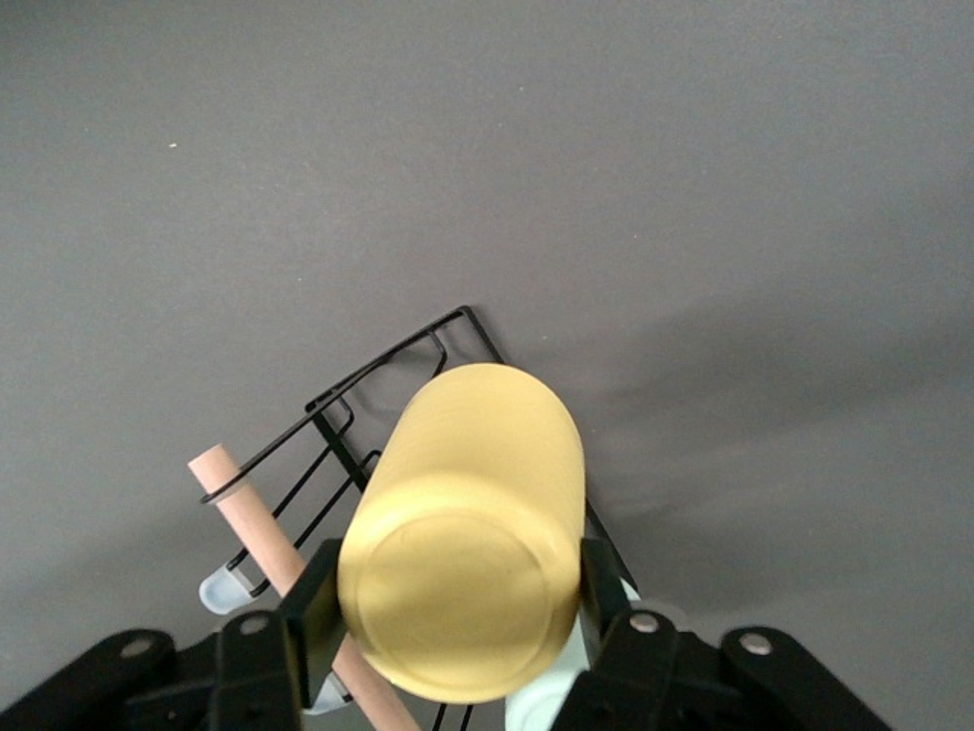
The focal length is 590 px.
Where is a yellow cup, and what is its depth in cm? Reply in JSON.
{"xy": [458, 562], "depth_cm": 13.1}
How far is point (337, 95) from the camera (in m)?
0.34
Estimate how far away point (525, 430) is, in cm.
16.7
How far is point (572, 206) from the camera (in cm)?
33.4
